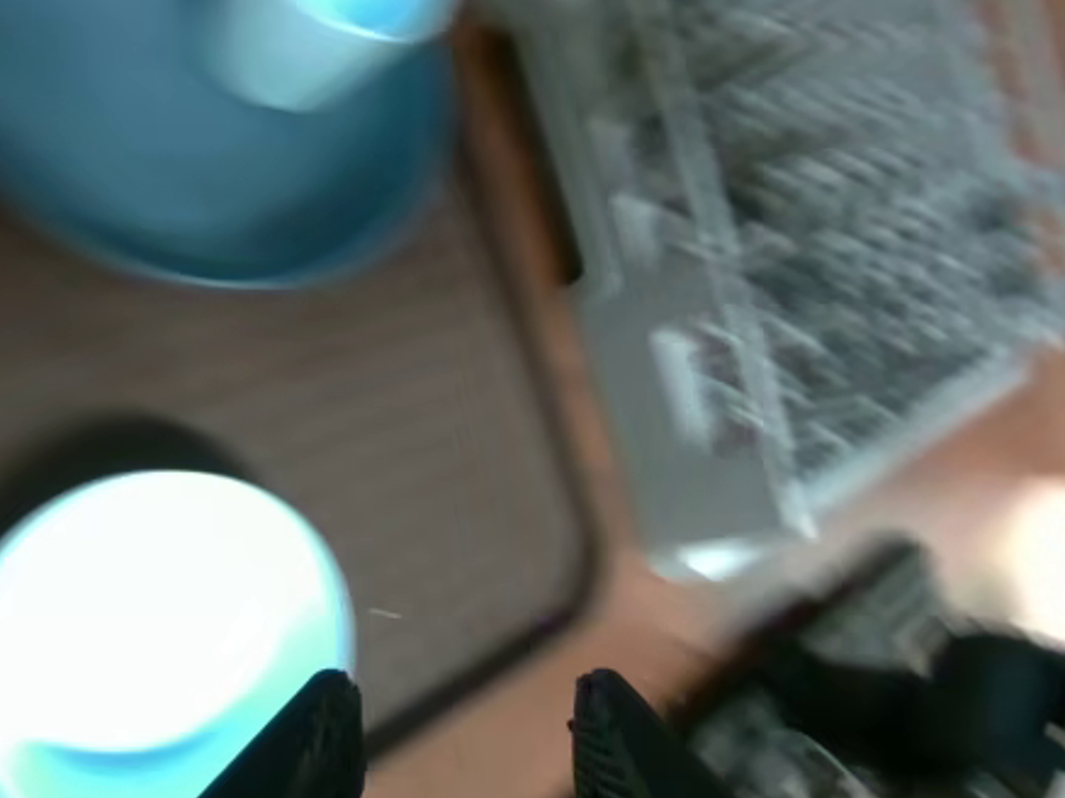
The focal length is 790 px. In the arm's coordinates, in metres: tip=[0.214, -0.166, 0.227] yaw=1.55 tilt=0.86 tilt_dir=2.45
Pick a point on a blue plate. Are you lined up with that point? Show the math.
Blue plate: at (205, 188)
Spot straight below the gripper: (73, 619)
Gap right in the image ≈ 0.033 m
Gap up in the image ≈ 0.173 m
Image right, in the arm's axes = (cos(yaw), sin(yaw)) = (cos(1.55), sin(1.55)) = (0.021, 1.000)
Image up, in the arm's axes = (-sin(yaw), cos(yaw)) = (-1.000, 0.021)
Move = gap right · image right + gap up · image up = 0.033 · (0.021, 1.000) + 0.173 · (-1.000, 0.021) = (-0.172, 0.037) m
Target = tip + move = (0.214, -0.166) + (-0.172, 0.037) = (0.042, -0.129) m
Distance to move = √((-0.172)² + 0.037²) = 0.176 m
Lined up (within 0.02 m)? 0.176 ≥ 0.02, so no
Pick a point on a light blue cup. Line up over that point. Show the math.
Light blue cup: at (151, 616)
Spot straight below the gripper: (73, 619)
Gap right in the image ≈ 0.027 m
Gap up in the image ≈ 0.001 m
Image right, in the arm's axes = (cos(yaw), sin(yaw)) = (cos(1.55), sin(1.55)) = (0.021, 1.000)
Image up, in the arm's axes = (-sin(yaw), cos(yaw)) = (-1.000, 0.021)
Move = gap right · image right + gap up · image up = 0.027 · (0.021, 1.000) + 0.001 · (-1.000, 0.021) = (0.000, 0.027) m
Target = tip + move = (0.214, -0.166) + (0.000, 0.027) = (0.214, -0.139) m
Distance to move = √(0.000² + 0.027²) = 0.027 m
Lined up to begin with (within 0.02 m)? 0.027 ≥ 0.02, so no
